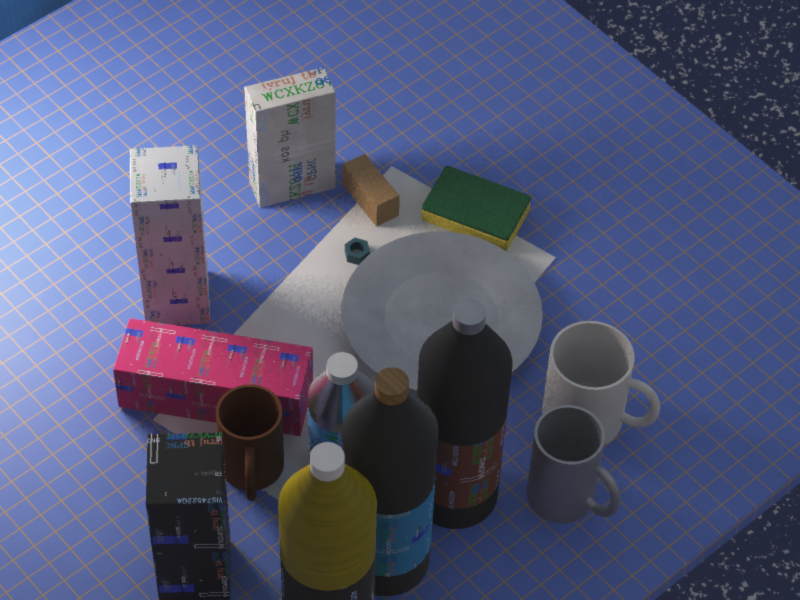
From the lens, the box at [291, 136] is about 2.33 meters away.
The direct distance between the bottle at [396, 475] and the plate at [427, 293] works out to 0.43 meters.
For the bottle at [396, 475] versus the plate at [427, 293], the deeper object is the plate.
